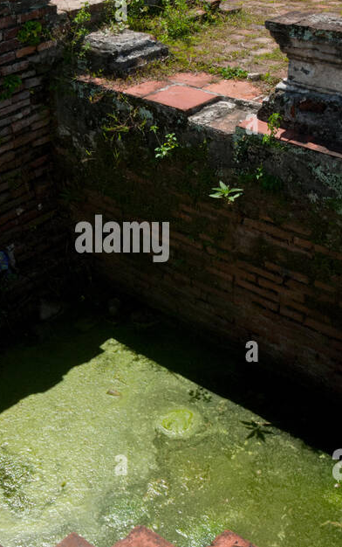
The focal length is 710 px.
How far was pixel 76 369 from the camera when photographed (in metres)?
5.10

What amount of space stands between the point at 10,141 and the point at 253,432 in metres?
2.80

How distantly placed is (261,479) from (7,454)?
5.16 feet

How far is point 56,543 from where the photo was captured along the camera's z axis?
3.87m

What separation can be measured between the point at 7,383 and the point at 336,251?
2420 millimetres

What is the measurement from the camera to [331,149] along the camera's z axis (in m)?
4.10

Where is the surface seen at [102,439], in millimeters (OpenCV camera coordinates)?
(-442, 1060, 4542)

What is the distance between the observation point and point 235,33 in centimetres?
623

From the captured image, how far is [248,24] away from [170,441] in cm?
384

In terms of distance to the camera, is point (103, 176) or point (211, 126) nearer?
point (211, 126)

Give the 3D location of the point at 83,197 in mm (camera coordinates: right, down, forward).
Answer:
(-716, -611, 5759)

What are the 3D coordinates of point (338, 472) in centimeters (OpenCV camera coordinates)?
(100, 119, 433)

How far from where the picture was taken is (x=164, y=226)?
516 cm

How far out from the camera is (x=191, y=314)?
5.36 metres

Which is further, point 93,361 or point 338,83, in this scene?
point 93,361

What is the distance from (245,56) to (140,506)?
3543mm

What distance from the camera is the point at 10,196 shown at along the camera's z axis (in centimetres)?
560

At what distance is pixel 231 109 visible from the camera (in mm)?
4728

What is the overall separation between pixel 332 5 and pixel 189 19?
1.62 meters

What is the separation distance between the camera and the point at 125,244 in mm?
5533
